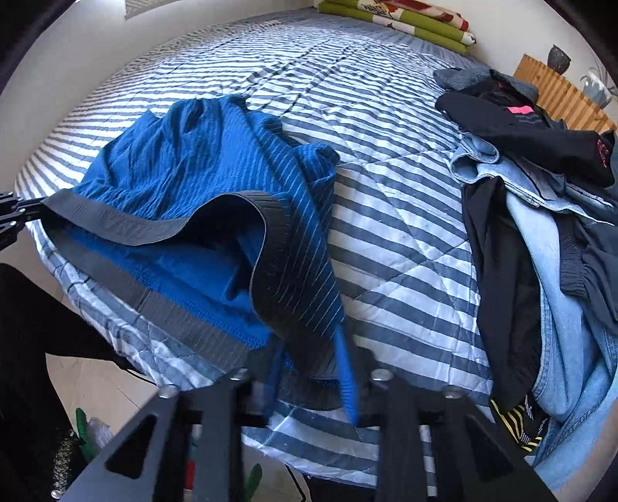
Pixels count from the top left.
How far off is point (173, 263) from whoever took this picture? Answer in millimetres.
138 mm or so.
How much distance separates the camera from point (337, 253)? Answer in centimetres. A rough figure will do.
That's 16 cm.
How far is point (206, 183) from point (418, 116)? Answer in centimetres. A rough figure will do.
roughly 27 cm
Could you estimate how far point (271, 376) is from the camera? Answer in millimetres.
It's 78 mm away.
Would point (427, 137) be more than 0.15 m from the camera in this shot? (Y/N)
Y
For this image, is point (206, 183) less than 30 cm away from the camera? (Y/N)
Y
